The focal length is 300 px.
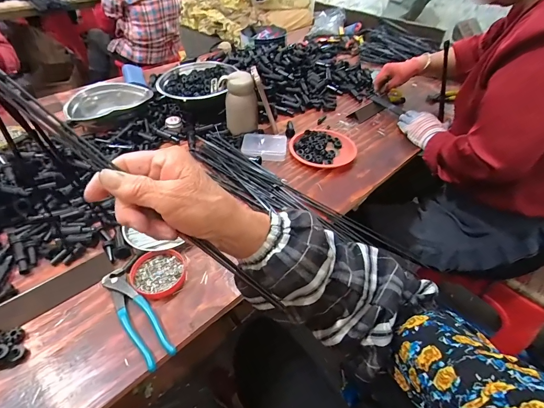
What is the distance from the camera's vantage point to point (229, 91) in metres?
0.72

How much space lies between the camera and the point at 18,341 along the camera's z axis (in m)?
0.40

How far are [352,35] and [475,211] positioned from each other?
1.07 metres

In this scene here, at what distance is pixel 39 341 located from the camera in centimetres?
40.2

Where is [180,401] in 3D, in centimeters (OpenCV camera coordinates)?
(-32.4, 69.8, 105.7)

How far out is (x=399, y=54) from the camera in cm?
120.3

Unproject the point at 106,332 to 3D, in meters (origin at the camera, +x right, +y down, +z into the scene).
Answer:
(-0.234, 0.180, 0.420)

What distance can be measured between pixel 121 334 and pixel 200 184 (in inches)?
11.86

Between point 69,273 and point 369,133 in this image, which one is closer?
point 69,273

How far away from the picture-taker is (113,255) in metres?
0.50

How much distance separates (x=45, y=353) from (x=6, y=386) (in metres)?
0.05

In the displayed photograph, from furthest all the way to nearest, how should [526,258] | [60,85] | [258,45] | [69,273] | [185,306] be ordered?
[60,85] > [258,45] > [526,258] > [69,273] > [185,306]

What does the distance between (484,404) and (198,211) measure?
235mm

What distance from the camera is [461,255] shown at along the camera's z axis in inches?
29.11

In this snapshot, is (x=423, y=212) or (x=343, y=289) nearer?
(x=343, y=289)

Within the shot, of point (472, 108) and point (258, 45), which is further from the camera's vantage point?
point (258, 45)

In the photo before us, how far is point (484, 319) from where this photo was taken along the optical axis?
1.23m

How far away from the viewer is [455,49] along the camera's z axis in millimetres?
890

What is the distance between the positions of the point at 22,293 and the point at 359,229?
1.833 ft

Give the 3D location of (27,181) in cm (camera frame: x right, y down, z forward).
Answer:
(-48.0, -4.4, 58.5)

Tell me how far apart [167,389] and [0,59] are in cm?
121.9

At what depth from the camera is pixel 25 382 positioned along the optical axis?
0.37m

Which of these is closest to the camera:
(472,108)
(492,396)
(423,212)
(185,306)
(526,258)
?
(492,396)
